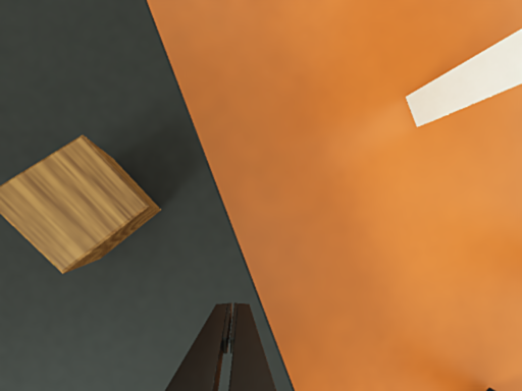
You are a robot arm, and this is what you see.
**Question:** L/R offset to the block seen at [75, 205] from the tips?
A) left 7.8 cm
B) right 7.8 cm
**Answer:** A

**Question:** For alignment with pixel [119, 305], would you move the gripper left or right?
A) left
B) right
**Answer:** A

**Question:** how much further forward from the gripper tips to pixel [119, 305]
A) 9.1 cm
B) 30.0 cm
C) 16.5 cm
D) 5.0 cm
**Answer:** D

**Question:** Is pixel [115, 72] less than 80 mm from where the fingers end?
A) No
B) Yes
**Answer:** A

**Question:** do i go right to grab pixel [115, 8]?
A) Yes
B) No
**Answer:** B

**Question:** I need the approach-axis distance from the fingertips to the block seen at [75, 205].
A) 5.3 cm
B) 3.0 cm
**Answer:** B

